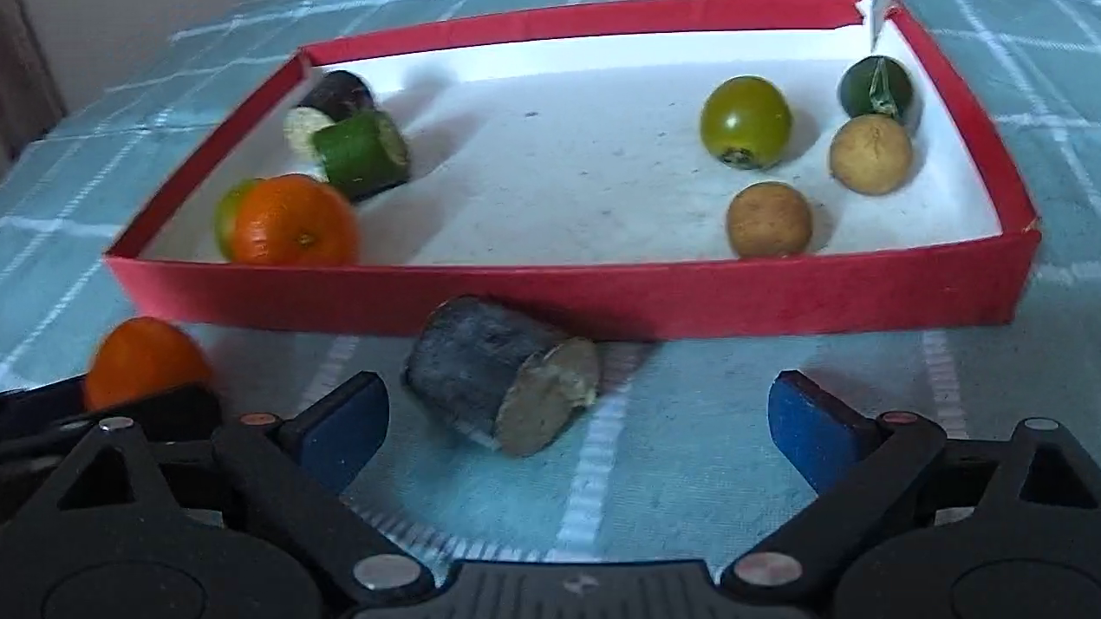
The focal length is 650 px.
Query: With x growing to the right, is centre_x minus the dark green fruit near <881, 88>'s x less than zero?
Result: Yes.
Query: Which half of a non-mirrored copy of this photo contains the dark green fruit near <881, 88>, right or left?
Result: Right.
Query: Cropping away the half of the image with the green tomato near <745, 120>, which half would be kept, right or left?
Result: Left.
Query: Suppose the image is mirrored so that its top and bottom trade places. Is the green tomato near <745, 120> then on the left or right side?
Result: Right.
